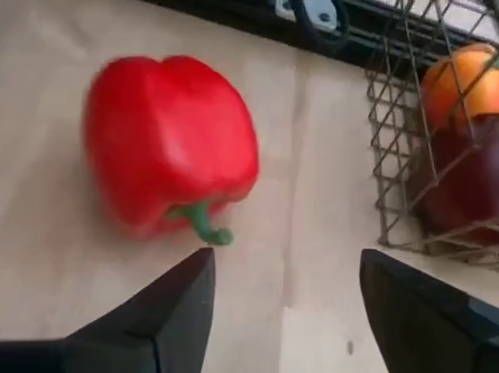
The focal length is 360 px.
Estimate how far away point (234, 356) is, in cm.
17.0
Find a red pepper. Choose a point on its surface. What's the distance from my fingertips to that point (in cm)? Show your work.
Where the fingertips would meet: pixel (289, 264), depth ≈ 10.9 cm
Red pepper: pixel (171, 139), depth ≈ 13.9 cm
Ahead = object depth - fingertip depth = 13.9 - 10.9 = 3.0 cm
Right of the fingertips ≈ -4.2 cm
Down from the fingertips ≈ -4.3 cm
Total distance = √(ahead² + right² + down²) = √(3.0² + (-4.2)² + (-4.3)²) = 6.7 cm
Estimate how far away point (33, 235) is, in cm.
17.2
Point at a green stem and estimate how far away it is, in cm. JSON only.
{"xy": [219, 236], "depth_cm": 16.0}
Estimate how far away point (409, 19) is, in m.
0.329
